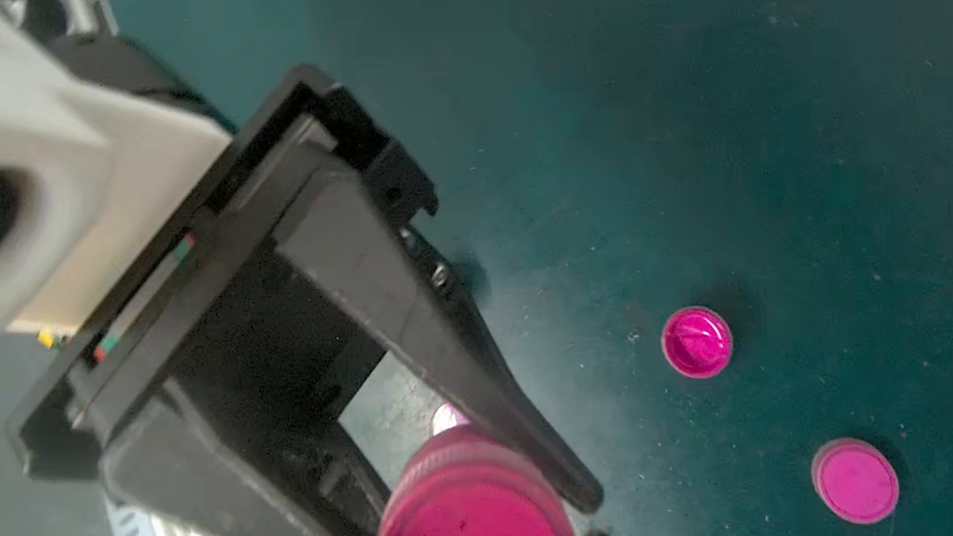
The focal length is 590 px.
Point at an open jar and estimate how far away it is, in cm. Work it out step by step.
Position in the image: (695, 340)
Edge pixels: (662, 343), (732, 343)
Apparent size = 732 - 662 = 70 px
Real size ≈ 3.4 cm
Distance = focal length * real size / apparent size = 590 * 3.4 / 70 = 28.7 cm
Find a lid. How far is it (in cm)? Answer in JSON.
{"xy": [856, 481], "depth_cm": 27.5}
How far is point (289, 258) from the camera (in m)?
0.123
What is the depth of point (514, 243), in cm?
36.1
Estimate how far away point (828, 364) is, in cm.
29.2
